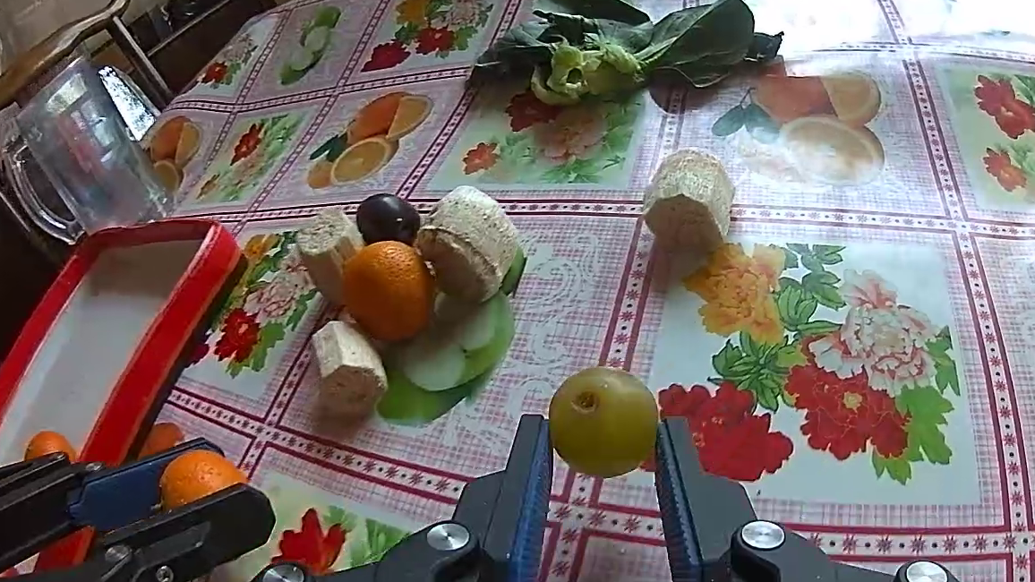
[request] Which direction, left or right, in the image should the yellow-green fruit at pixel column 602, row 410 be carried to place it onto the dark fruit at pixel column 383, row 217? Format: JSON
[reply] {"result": "left"}
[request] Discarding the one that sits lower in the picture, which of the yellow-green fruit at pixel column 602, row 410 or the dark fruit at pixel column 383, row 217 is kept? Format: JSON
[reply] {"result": "the dark fruit"}
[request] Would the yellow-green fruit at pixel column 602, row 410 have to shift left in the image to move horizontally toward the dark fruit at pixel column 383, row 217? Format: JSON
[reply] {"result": "yes"}
